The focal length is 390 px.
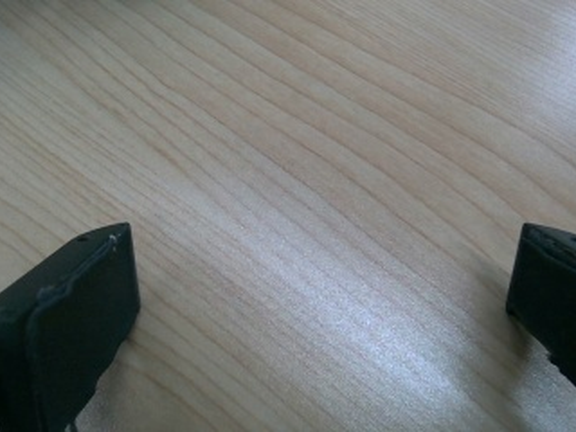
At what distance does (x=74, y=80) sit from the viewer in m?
0.13

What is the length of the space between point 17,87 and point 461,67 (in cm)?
15.2

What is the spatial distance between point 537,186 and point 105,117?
0.13 meters

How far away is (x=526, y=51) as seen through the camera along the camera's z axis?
138 millimetres

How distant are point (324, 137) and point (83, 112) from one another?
0.08m

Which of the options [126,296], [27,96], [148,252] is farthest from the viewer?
[27,96]

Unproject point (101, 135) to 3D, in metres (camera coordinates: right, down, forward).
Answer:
(-0.059, -0.025, 0.122)

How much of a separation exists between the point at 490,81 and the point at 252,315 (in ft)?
0.36

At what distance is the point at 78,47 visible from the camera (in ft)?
0.46

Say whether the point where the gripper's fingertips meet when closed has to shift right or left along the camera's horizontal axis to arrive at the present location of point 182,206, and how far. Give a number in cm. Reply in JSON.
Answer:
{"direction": "left", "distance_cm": 3.8}

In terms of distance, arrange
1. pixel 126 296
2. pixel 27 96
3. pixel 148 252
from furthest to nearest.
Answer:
1. pixel 27 96
2. pixel 148 252
3. pixel 126 296

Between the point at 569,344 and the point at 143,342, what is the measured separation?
0.09 m

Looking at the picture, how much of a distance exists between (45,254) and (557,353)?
0.12 metres

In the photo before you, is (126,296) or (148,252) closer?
(126,296)

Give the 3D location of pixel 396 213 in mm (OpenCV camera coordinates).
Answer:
(30, -1, 110)

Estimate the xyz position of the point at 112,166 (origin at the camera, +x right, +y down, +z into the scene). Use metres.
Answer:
(-0.053, -0.015, 0.117)

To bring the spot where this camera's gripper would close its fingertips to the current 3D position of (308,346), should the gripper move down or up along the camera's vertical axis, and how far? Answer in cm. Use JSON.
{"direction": "down", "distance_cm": 2.5}

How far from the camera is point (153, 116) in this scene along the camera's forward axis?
12.6cm

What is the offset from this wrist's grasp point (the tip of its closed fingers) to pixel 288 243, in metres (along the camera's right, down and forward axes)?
(-0.008, 0.001, -0.006)

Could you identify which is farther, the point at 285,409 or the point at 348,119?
the point at 348,119

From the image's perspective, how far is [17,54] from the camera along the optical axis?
0.455ft

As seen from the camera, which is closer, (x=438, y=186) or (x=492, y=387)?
(x=492, y=387)

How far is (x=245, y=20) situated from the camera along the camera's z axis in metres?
0.15

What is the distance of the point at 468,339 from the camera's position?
95 millimetres

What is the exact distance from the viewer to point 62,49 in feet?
0.46

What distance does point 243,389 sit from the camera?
0.295 ft

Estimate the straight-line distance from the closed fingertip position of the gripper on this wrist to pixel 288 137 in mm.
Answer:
33
